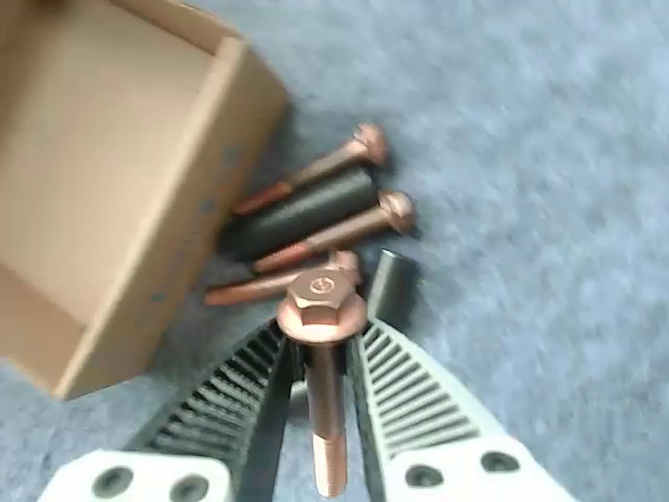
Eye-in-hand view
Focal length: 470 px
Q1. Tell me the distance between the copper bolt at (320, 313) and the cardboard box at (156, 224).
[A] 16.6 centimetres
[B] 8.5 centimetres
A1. B

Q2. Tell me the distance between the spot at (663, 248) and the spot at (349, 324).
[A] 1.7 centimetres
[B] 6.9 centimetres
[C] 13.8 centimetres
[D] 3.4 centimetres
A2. C

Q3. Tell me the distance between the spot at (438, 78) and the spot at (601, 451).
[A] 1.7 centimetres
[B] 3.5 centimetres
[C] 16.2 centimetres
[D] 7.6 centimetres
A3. C

